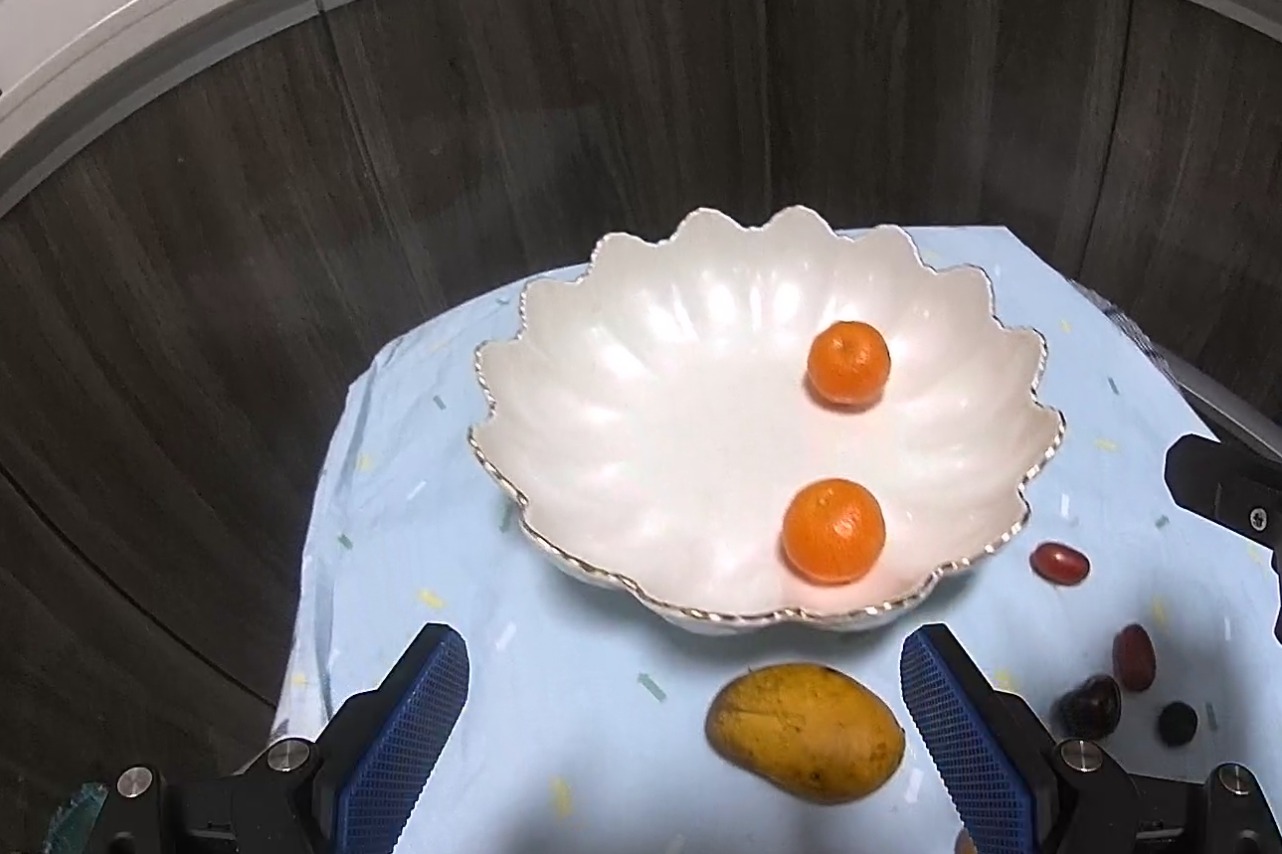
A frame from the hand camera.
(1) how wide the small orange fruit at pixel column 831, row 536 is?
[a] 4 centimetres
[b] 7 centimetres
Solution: [a]
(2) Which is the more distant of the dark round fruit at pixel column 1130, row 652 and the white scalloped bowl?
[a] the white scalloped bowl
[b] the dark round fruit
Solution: [a]
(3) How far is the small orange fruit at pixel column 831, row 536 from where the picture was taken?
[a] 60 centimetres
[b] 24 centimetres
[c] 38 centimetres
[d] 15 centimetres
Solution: [b]
